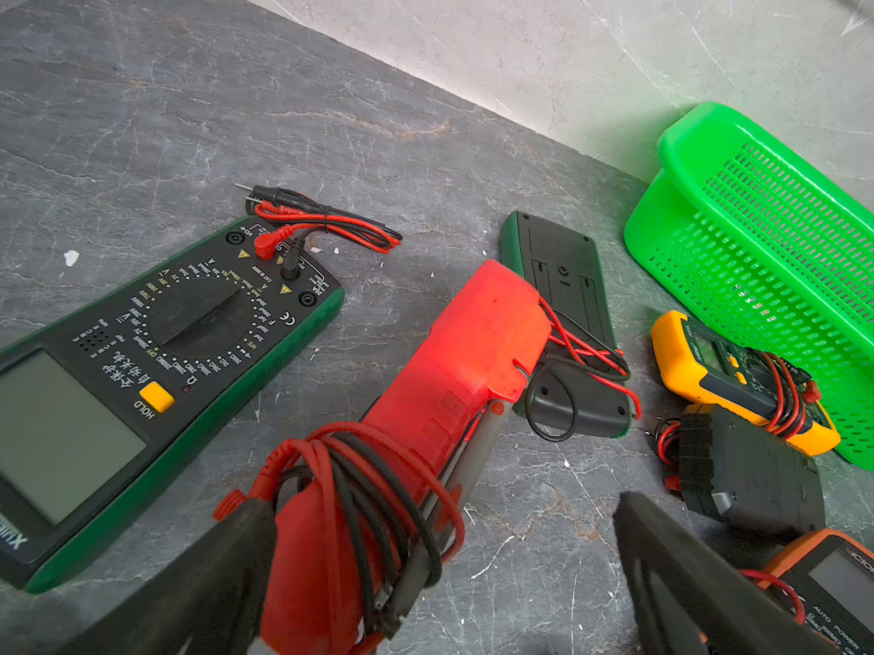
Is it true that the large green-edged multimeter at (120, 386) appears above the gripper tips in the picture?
yes
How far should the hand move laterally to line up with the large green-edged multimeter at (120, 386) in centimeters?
left 14.2 cm
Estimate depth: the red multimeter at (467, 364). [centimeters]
16.0 cm
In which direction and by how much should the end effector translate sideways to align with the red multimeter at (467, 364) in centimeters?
right 1.0 cm
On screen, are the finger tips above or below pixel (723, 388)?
below
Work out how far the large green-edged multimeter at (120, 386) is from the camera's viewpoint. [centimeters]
15.9 cm
